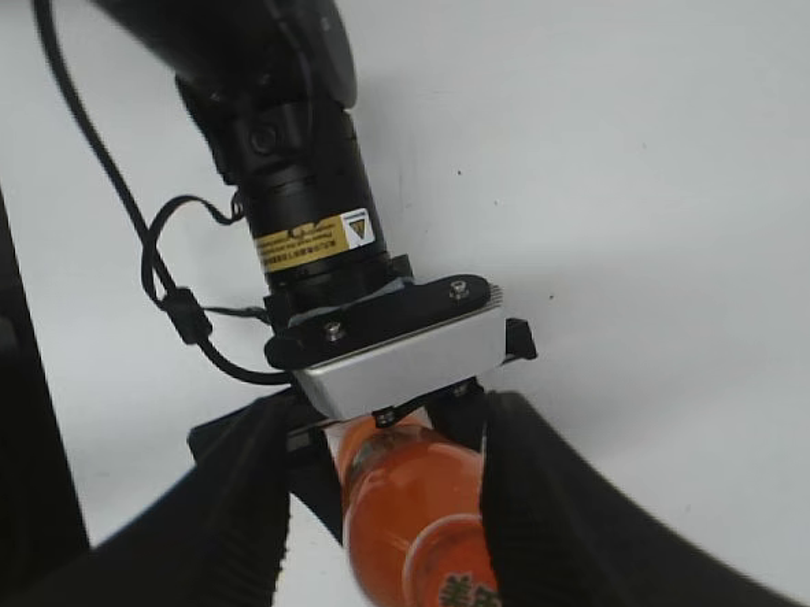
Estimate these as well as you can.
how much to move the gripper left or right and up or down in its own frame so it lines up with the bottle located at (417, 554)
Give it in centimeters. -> 0.6 centimeters to the right, 4.2 centimeters down.
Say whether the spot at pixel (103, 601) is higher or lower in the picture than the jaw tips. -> Lower.
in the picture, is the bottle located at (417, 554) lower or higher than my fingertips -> Lower.
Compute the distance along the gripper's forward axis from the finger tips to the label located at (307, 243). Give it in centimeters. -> 14.8 centimeters.
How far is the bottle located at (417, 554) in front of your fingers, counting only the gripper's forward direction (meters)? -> 0.016 meters.
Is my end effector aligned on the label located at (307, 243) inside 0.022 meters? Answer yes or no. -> No.
